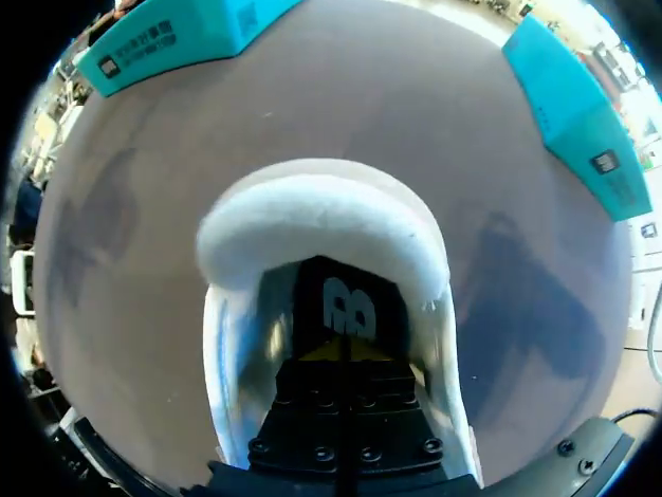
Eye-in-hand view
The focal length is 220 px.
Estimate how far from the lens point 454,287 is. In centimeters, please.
14.2
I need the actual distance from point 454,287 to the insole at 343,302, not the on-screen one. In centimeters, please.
9.0
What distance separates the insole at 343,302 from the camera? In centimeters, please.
10.6
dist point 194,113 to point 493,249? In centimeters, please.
30.0
